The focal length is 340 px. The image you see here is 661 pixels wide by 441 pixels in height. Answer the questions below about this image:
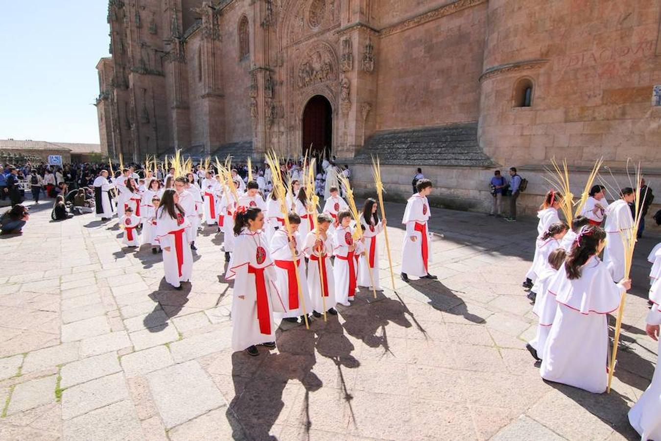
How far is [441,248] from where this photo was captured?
24.5 ft

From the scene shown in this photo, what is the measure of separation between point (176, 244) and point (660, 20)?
1176cm

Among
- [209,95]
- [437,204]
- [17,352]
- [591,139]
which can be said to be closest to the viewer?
[17,352]

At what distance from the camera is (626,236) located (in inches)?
122

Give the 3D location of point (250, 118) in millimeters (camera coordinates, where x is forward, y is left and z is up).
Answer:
(23734, 5660, 7218)

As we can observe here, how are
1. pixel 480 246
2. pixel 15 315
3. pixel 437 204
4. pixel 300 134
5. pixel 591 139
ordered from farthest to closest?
pixel 300 134 > pixel 437 204 > pixel 591 139 > pixel 480 246 > pixel 15 315

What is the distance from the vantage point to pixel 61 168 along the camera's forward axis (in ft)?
70.8

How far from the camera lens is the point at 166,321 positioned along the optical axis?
4320 mm

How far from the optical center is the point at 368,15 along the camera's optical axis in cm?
1470

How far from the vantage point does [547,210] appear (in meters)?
4.98

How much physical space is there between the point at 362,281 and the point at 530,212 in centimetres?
774

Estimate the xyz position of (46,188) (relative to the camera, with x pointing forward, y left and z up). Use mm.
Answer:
(18500, 15637, 1767)

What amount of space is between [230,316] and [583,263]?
155 inches

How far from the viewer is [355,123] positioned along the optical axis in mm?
15258

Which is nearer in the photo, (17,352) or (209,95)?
(17,352)

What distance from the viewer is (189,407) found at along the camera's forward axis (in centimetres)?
278

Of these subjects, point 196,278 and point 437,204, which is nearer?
point 196,278

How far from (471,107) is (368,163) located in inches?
181

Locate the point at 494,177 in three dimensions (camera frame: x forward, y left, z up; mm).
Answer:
(10602, -5172, 1353)

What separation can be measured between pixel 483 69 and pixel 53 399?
13.4 m

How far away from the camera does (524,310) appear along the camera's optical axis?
452 cm

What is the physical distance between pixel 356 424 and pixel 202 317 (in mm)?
2640

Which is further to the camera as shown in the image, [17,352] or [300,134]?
[300,134]
